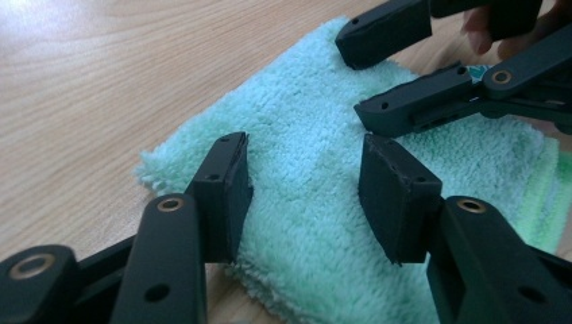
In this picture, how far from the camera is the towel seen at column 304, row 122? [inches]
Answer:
It's 4.4 in away.
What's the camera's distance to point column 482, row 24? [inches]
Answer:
Close to 5.6 in.
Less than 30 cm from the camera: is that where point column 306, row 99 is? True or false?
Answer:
true
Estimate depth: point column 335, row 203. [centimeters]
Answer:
Approximately 9.7 cm.
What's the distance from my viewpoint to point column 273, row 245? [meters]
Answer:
Looks like 0.087 m.
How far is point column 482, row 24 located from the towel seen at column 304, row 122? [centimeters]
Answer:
Best guess: 10.7 cm.
